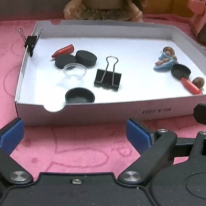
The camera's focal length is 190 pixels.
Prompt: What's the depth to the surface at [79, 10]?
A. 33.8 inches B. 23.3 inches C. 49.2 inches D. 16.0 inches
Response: D. 16.0 inches

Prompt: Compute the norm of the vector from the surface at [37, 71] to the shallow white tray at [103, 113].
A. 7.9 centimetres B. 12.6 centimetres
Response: B. 12.6 centimetres

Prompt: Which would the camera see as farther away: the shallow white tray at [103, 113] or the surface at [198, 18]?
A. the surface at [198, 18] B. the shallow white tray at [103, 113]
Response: A. the surface at [198, 18]

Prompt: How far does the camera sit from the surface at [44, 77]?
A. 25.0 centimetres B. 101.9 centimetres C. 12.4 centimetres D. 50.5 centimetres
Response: A. 25.0 centimetres

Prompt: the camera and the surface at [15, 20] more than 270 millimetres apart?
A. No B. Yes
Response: B. Yes

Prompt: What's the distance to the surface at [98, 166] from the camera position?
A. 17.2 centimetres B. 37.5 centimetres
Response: A. 17.2 centimetres

